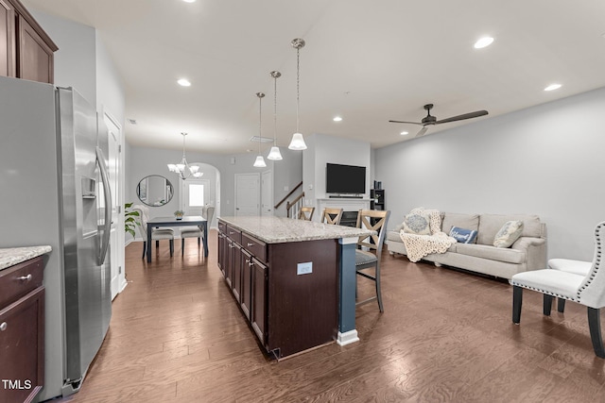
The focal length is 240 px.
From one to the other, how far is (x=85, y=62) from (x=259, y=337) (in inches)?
111

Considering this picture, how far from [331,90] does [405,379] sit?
3.29 metres

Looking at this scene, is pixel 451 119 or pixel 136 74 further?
pixel 451 119

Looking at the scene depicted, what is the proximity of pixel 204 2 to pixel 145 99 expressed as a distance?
2479 millimetres

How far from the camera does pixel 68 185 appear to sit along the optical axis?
1.29 metres

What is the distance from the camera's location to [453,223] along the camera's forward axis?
4812 mm

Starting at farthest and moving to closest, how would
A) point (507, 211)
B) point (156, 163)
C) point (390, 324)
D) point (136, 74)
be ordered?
point (156, 163), point (507, 211), point (136, 74), point (390, 324)

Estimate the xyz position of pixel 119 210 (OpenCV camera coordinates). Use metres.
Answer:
(-2.18, 0.11, 2.91)

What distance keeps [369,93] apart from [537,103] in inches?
108

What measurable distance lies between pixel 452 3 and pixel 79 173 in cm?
282

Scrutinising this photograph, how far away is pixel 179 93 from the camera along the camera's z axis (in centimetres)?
353

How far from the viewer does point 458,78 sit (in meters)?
3.06

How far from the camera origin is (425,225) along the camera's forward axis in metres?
4.89

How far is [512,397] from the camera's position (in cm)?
139

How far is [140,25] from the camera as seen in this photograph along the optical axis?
216 cm

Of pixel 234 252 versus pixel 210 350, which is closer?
pixel 210 350

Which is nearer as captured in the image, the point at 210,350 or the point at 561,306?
the point at 210,350

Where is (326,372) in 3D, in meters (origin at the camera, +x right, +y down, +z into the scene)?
(0.16, 1.11, 1.58)

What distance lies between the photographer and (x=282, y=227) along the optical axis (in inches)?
88.6

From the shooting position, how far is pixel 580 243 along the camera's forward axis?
136 inches

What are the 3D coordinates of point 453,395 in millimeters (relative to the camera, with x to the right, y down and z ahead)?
(866, 1118, 1398)

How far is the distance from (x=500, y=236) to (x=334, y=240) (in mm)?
3409

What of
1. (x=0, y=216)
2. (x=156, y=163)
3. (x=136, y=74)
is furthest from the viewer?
(x=156, y=163)
